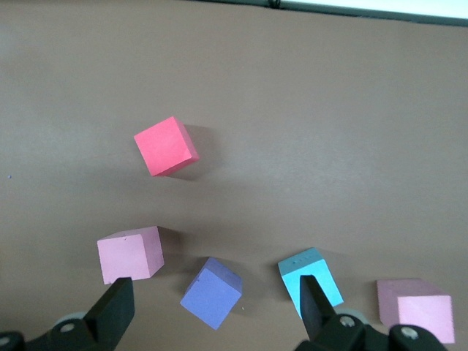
1. what correction lines the end effector up with the purple block near (213,292)? horizontal and vertical
Reply in plain English.
1.5 cm to the left and 11.2 cm down in the gripper's frame.
2. How far across, left or right, is the pink block near (130,254) from the jaws? Reply in plain English.
12.4 cm to the left to line up with the pink block near (130,254).
3. Project the fingertip-to-purple block near (213,292) vector onto the approach axis: how long is it? Tell me briefly.
About 18.7 cm, forward only.
4. Along the approach direction, how far must the gripper still advance to reach the pink block near (130,254)? Tell me briefly.
Around 19.9 cm to go.
